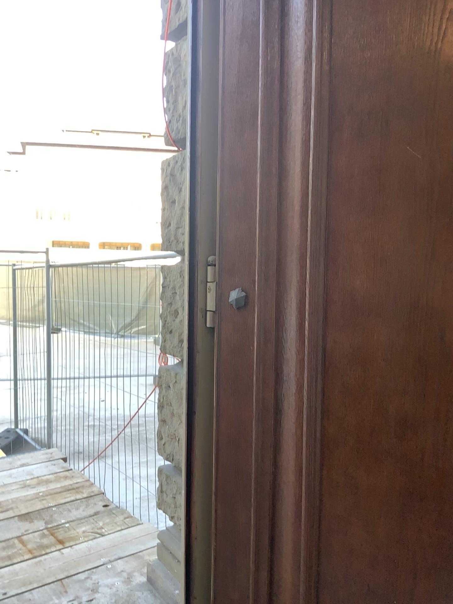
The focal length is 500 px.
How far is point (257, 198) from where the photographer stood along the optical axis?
1.51m

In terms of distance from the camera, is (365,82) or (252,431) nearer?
(365,82)

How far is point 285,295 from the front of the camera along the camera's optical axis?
147cm

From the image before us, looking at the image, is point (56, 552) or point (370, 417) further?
point (56, 552)

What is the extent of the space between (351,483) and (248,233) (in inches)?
30.5

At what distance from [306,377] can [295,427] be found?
146mm

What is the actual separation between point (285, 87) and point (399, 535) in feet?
4.17

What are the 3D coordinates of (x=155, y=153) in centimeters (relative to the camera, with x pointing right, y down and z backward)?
(-34, -70, -247)

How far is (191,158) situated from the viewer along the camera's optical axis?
5.50 feet

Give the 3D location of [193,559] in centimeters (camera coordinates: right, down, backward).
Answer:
(-11, 88, -169)

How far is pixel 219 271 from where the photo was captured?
1.59 meters

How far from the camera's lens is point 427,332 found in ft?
4.23

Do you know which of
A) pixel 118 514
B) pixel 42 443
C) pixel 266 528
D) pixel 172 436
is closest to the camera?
pixel 266 528

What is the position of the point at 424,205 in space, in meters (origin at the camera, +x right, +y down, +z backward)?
(0.51, -0.23, -1.28)

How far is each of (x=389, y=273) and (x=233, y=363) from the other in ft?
1.78

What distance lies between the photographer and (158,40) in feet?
7.88

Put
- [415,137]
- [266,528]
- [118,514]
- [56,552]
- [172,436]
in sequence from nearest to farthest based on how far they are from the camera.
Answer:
[415,137] < [266,528] < [172,436] < [56,552] < [118,514]

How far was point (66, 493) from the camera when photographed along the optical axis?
11.6ft

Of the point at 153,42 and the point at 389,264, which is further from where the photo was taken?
the point at 153,42

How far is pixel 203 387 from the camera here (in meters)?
1.65

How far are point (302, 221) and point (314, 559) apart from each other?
3.17 ft

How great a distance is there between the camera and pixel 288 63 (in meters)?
1.43

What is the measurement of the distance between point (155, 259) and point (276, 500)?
1367 millimetres
